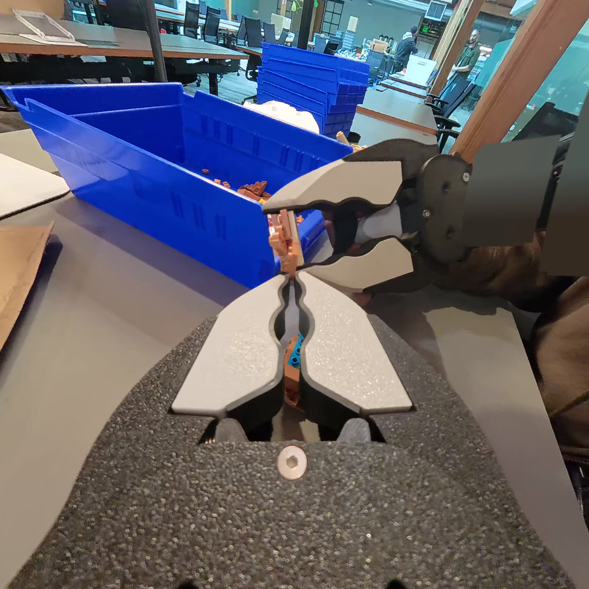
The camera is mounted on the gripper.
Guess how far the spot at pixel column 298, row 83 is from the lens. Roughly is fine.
approximately 30 inches
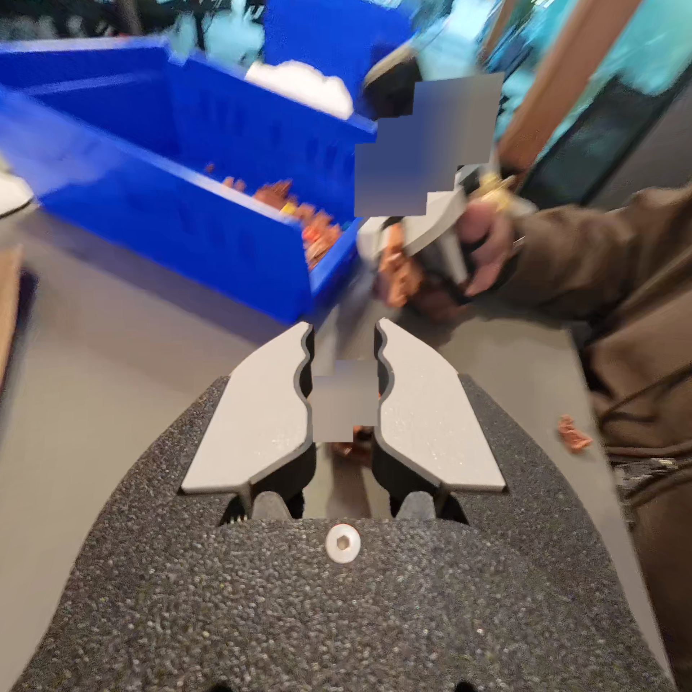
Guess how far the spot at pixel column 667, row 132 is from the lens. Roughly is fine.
approximately 23 inches
